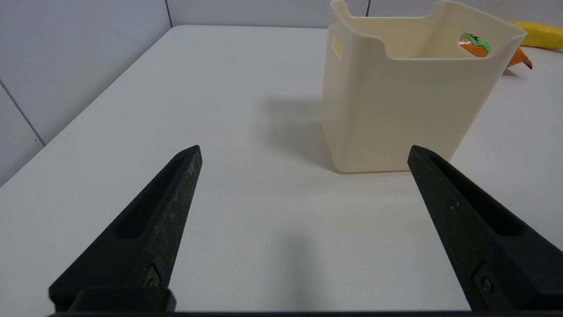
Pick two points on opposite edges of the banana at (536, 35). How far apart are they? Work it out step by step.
True span ≈ 3.9 cm
Opposite edges: (536, 46), (538, 23)
Span in the image = √((538 − 536)² + (46 − 23)²) = 23 px
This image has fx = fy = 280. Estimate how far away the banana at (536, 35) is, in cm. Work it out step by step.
Depth = focal length × true span / span in the image = 280 × 3.9 / 23 = 47.5 cm
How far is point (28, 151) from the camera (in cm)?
27.8
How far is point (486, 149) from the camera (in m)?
0.293
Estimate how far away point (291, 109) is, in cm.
34.3
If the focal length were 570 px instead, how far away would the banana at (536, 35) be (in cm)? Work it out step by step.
Depth = focal length × true span / span in the image = 570 × 3.9 / 23 = 96.7 cm
